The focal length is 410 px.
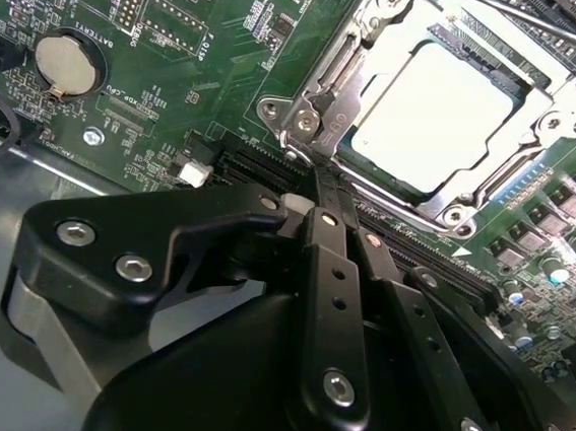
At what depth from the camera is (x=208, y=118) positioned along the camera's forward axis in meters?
0.148

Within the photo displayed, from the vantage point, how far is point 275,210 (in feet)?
0.363

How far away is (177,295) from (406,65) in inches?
3.74

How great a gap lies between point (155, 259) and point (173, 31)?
90 mm

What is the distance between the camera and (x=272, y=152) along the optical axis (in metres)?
0.154

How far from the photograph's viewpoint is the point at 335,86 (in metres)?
0.131

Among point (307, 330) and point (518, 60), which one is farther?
point (518, 60)

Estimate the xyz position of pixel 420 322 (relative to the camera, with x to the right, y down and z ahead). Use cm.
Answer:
(2.9, 2.4, 8.8)

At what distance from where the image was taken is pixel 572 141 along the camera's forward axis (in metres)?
0.141

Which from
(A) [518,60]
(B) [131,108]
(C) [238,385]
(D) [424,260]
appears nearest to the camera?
(C) [238,385]

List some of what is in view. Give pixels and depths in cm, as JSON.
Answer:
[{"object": "green circuit board", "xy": [168, 64], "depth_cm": 13.8}]

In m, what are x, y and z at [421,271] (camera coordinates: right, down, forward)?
(0.040, 0.017, 0.120)

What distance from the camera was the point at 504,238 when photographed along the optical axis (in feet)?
0.547

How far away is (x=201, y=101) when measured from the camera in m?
0.144

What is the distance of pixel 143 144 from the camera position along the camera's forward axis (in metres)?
0.156

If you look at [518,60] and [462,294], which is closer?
[518,60]

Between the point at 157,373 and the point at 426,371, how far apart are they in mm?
47
